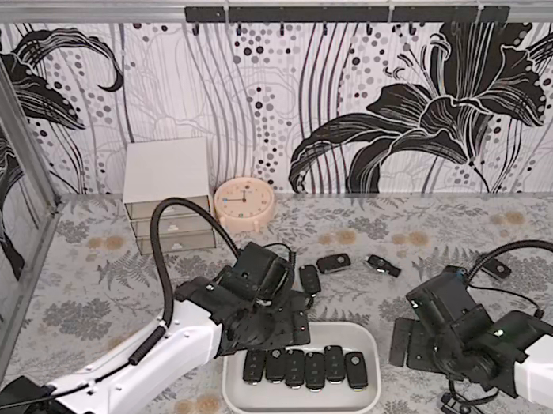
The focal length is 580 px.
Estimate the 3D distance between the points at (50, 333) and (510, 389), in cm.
78.7
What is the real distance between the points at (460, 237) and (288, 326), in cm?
52.2
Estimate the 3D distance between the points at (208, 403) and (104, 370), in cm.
46.0
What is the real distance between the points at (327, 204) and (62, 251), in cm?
54.6
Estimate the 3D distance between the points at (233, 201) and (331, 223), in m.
0.208
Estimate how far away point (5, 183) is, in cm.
110.2
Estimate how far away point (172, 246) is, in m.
1.108
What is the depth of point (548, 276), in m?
1.102
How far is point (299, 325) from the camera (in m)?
0.808
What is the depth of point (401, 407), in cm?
93.5
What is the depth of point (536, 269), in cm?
111.0
